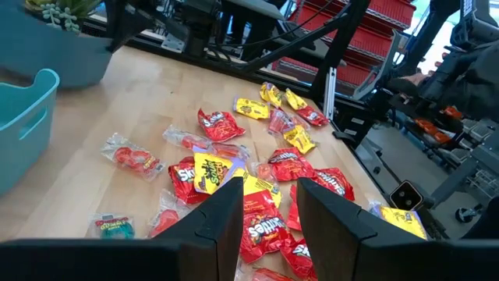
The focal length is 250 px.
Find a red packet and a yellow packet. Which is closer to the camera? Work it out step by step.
Red packet: at (219, 125), depth ≈ 42.6 cm
Yellow packet: at (297, 136), depth ≈ 47.7 cm
Comparison: 42.6 < 47.7
Answer: red packet
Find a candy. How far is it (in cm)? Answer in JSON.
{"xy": [266, 232], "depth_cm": 26.6}
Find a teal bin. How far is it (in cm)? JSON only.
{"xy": [30, 115], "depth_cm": 20.5}
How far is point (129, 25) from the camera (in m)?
0.379
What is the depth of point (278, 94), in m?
0.616
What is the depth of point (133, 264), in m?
0.036
